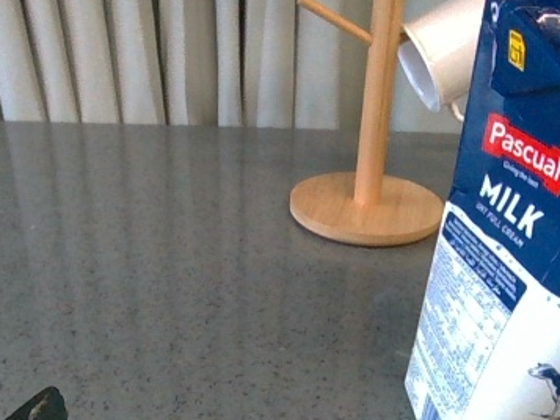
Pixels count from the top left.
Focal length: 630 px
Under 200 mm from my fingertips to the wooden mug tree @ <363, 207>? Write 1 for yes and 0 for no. 0
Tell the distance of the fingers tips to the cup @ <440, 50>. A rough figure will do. 391 mm
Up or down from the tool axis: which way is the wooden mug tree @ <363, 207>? down
